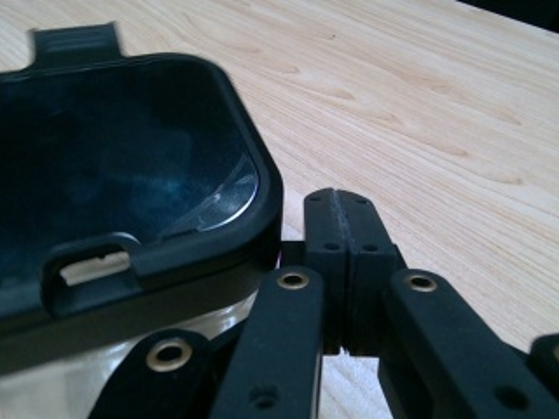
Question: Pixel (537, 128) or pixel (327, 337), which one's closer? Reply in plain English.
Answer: Pixel (327, 337), by the look of it.

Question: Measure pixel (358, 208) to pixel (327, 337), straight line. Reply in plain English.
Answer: approx 36 mm

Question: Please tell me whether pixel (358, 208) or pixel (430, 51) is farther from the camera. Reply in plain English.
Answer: Pixel (430, 51) sits farther back.

